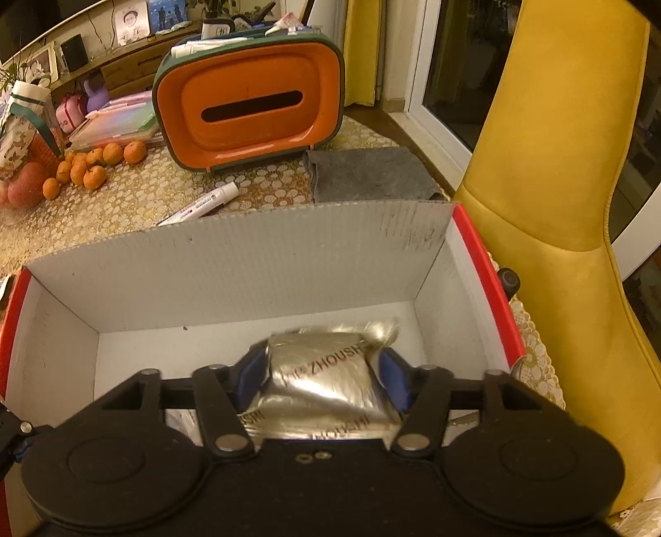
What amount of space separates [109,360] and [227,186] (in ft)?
0.657

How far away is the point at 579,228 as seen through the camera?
22.7 cm

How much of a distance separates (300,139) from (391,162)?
0.338 ft

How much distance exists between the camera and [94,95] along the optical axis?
100.4 cm

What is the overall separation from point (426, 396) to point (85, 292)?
0.703 feet

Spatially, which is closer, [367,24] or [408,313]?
[408,313]

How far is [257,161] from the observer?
337 millimetres

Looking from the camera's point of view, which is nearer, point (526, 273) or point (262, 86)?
point (262, 86)

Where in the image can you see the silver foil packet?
(322, 372)

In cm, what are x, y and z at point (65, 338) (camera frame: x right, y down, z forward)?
(-19.5, 4.3, 16.8)

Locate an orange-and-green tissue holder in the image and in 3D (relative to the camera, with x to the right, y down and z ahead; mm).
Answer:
(248, 108), at (-74, -171, 262)

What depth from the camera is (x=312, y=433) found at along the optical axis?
11.0 centimetres

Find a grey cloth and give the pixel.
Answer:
(368, 174)

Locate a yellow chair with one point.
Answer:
[558,165]

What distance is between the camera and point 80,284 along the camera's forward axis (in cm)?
15.9

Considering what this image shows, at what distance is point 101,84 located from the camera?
97.9 centimetres

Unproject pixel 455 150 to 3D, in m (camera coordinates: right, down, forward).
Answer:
(0.524, -0.522, 1.064)

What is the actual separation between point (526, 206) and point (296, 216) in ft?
0.803

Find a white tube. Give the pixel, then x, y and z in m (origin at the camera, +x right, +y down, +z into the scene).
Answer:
[203,207], at (-0.119, -0.074, 0.281)

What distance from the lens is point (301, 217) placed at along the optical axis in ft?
0.487

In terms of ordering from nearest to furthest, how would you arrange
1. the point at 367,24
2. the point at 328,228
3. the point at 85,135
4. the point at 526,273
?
the point at 328,228 → the point at 526,273 → the point at 85,135 → the point at 367,24

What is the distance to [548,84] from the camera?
0.173 m
